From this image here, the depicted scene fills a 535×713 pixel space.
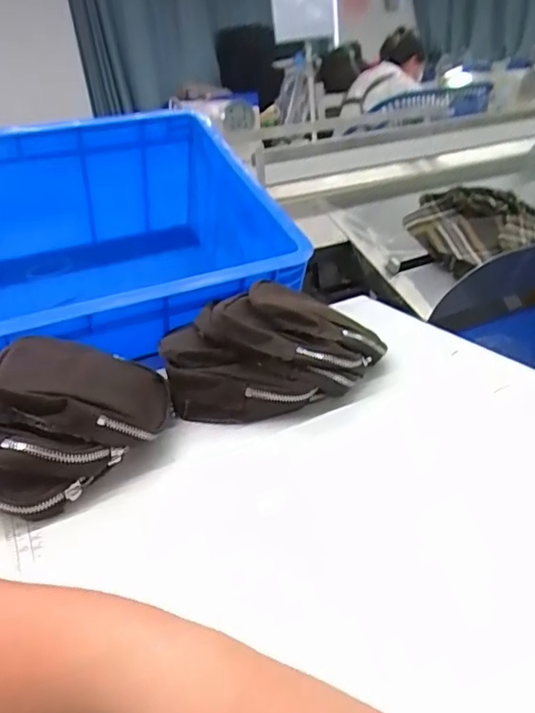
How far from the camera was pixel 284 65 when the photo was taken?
2.29m

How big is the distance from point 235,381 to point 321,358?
3.08 inches

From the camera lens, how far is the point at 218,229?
0.88 metres

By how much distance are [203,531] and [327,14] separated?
256.5 cm

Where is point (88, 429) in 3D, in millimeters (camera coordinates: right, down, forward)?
(-129, 53, 405)

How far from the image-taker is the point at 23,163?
0.79 m

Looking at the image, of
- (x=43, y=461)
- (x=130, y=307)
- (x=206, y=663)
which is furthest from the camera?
(x=130, y=307)

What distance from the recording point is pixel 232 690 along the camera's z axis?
168mm

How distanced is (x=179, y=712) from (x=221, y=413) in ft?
1.03

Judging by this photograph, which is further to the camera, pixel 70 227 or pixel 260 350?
pixel 70 227

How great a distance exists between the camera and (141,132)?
2.701 feet

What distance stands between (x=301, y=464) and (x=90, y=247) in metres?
0.60

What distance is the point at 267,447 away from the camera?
1.528 ft

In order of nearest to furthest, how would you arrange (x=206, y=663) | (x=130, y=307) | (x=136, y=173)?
1. (x=206, y=663)
2. (x=130, y=307)
3. (x=136, y=173)

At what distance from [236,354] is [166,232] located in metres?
0.51

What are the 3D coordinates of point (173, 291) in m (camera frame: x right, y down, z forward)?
(-0.097, -0.068, 0.583)

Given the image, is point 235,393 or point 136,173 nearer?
point 235,393

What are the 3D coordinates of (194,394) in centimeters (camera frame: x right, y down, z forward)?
(-6.3, 3.3, 48.5)

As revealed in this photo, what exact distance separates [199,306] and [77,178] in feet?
1.32

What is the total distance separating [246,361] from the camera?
48.5 centimetres

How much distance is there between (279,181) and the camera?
1.16 m

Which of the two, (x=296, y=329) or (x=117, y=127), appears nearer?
(x=296, y=329)

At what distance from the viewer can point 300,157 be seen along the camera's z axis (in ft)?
3.86
